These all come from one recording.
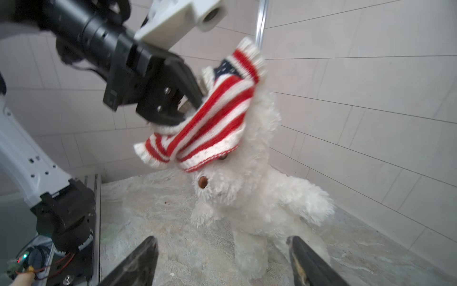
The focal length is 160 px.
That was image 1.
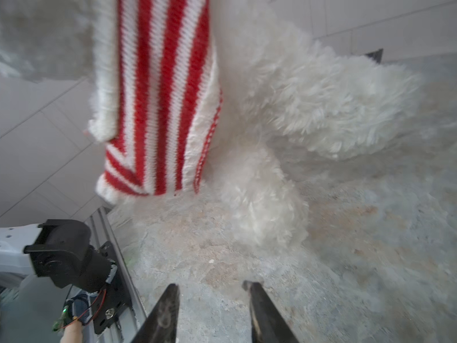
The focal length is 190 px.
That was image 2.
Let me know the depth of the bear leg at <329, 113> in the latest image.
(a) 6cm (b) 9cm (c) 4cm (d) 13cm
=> d
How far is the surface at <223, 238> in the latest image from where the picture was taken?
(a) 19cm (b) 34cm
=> b
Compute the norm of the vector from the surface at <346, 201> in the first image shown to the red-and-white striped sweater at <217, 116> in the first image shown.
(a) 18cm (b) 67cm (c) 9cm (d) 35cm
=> b
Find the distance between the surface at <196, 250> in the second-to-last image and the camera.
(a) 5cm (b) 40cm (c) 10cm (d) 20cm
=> b
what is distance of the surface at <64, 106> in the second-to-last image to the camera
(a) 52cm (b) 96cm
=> a
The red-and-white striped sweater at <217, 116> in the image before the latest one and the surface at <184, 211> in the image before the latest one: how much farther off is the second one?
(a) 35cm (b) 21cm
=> a
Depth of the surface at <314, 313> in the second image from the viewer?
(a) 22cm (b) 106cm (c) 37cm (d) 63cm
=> a
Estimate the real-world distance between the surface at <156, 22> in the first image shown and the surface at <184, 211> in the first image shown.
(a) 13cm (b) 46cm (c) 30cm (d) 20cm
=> b
